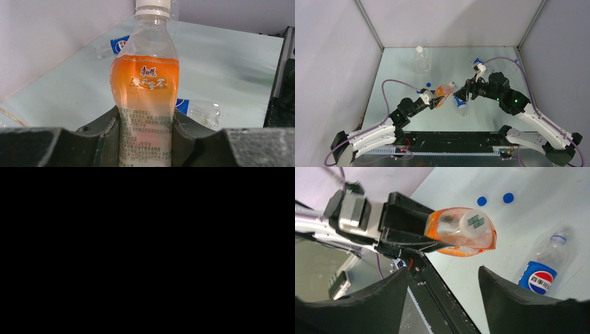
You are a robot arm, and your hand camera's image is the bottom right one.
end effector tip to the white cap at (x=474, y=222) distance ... 2.3 inches.
